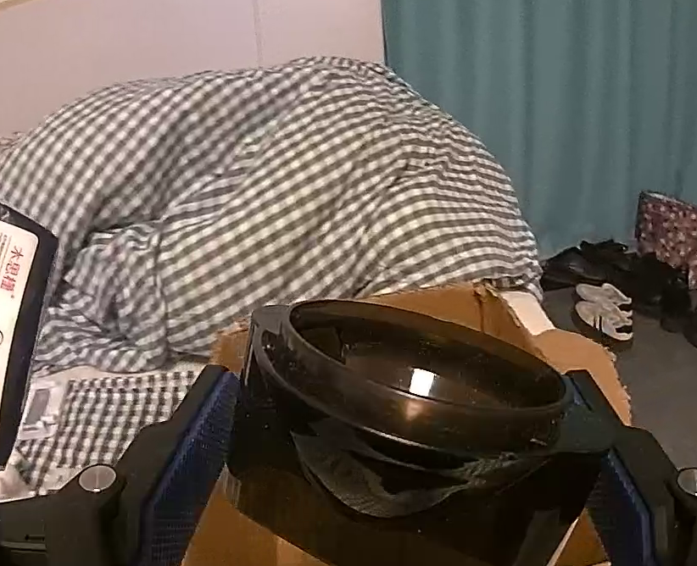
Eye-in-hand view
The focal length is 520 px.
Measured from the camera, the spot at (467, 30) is 133.6 centimetres away.
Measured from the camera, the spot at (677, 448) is 106.0 centimetres away.
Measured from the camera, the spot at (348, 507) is 8.9 centimetres away.
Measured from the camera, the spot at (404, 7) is 128.9 centimetres away.
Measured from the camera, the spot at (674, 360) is 132.5 centimetres away.
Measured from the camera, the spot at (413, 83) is 141.2 centimetres away.
